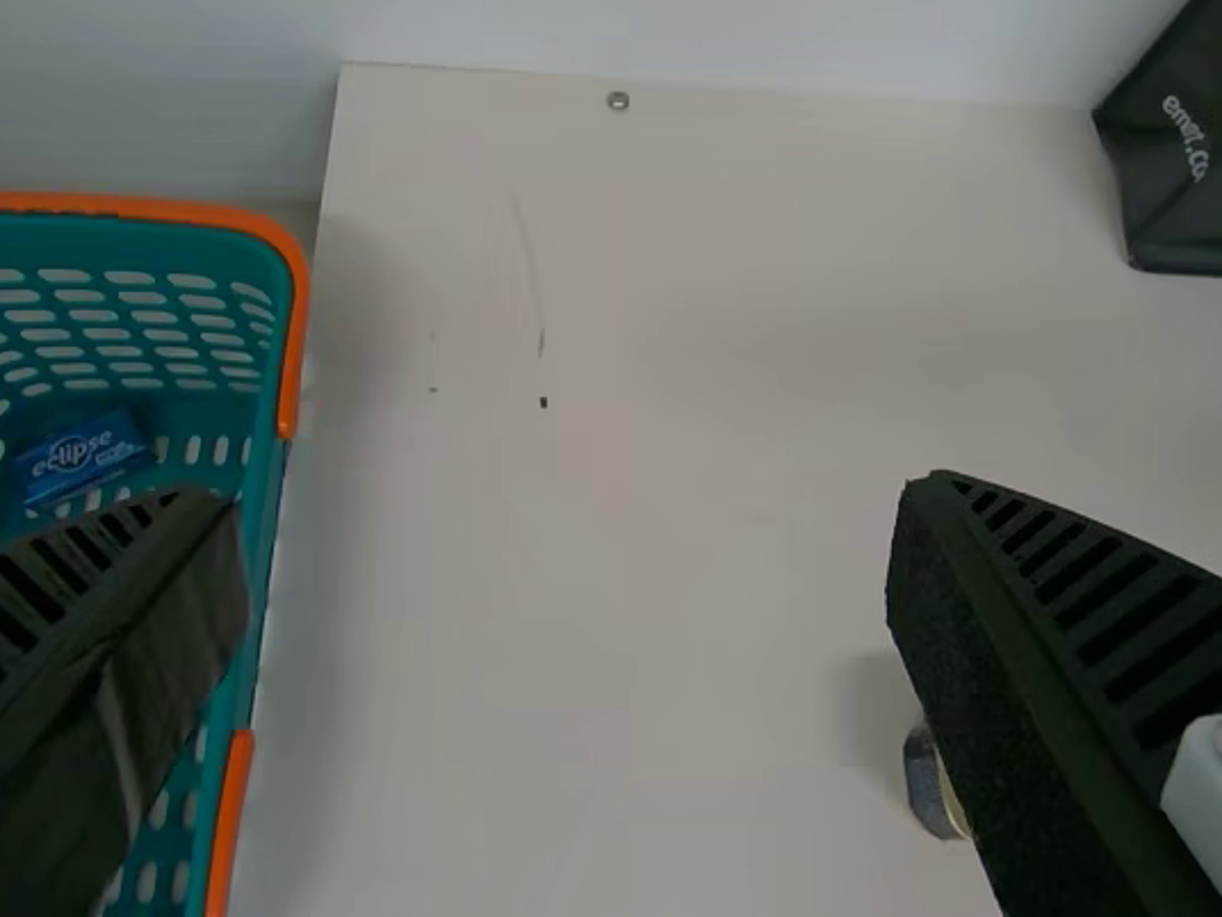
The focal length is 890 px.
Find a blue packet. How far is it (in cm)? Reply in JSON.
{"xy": [94, 450], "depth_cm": 55.7}
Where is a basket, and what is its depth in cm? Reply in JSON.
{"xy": [53, 311], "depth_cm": 49.8}
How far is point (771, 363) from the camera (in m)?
0.499
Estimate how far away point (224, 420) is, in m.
0.590
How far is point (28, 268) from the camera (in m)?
0.466
